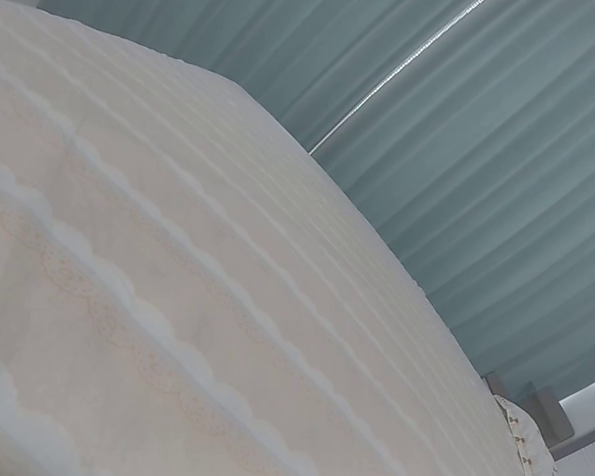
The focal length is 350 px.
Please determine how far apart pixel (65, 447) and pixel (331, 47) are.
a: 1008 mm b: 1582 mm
b
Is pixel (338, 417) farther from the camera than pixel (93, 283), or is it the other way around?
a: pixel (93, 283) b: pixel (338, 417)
b
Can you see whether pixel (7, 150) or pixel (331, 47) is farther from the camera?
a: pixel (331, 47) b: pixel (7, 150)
a
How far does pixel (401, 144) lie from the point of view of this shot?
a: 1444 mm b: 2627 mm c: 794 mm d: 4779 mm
a
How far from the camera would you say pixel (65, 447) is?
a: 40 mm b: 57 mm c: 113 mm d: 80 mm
d
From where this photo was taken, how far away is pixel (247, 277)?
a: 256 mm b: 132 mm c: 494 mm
a
